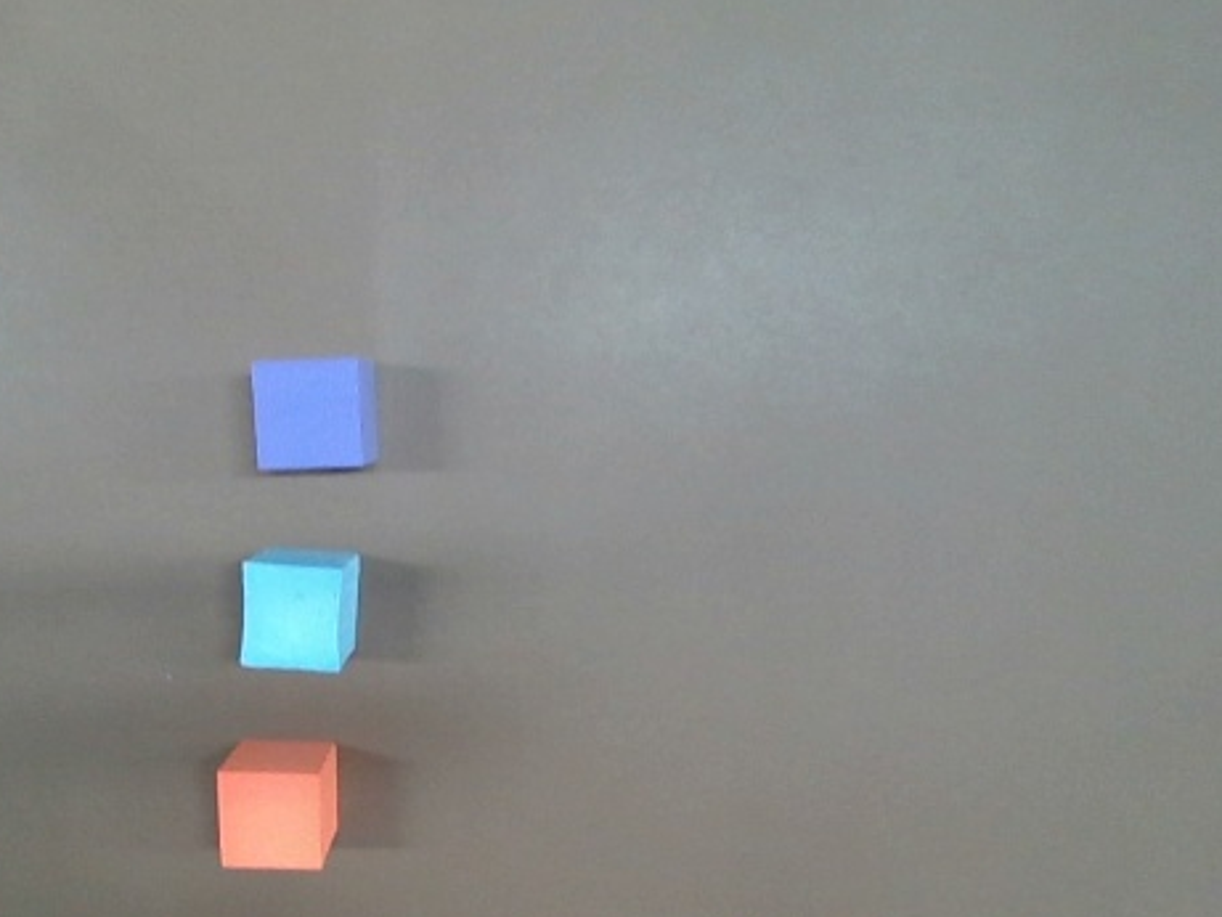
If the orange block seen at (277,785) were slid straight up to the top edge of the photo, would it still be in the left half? yes
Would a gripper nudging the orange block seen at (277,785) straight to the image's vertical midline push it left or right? right
